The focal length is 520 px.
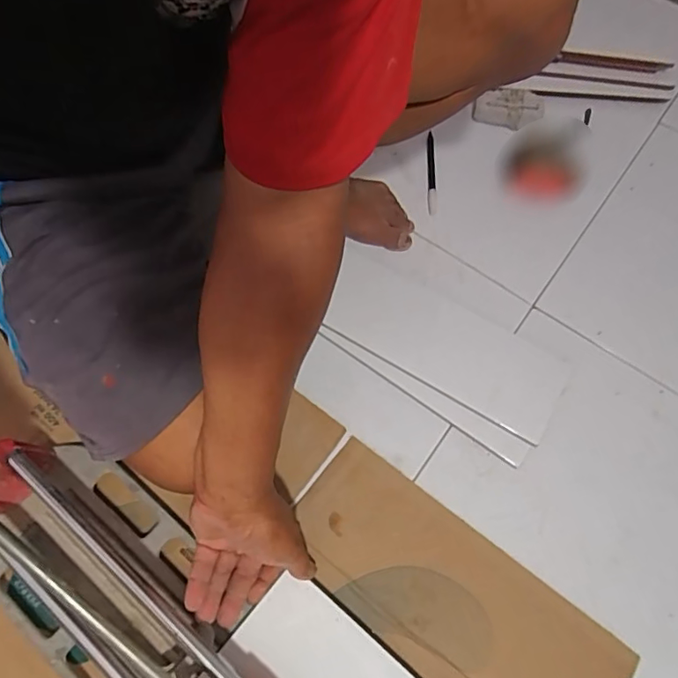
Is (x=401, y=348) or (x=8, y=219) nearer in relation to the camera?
(x=8, y=219)

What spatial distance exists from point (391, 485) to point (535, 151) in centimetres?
50.7

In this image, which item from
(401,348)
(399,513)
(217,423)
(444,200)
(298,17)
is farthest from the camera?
(444,200)

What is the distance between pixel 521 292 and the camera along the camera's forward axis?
646 mm

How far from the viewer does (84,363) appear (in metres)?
0.414

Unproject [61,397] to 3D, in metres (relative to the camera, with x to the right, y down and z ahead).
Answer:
(-0.230, 0.049, 0.432)

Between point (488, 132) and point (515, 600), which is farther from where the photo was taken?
point (488, 132)

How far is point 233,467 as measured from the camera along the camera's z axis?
0.399 meters

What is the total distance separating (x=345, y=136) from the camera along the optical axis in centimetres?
30.1

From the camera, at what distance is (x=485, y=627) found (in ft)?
1.590

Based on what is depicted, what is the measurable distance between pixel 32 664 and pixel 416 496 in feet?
1.265

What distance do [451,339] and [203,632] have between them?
0.394 metres

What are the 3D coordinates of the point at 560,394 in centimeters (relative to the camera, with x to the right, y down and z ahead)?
(24.4, 6.1, 57.4)

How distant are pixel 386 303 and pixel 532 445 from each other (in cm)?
23.1

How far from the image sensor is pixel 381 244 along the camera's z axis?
671 mm

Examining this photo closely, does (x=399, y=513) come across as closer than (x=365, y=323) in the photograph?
Yes

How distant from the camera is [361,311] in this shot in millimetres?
631

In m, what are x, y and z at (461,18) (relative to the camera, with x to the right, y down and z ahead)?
(0.090, -0.234, 0.380)

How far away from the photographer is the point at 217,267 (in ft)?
1.223

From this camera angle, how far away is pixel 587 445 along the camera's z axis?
555mm

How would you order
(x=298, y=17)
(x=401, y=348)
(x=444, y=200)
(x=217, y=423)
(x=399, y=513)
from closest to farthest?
(x=298, y=17) < (x=217, y=423) < (x=399, y=513) < (x=401, y=348) < (x=444, y=200)

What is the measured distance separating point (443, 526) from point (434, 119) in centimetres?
39.5

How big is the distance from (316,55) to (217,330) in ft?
0.645
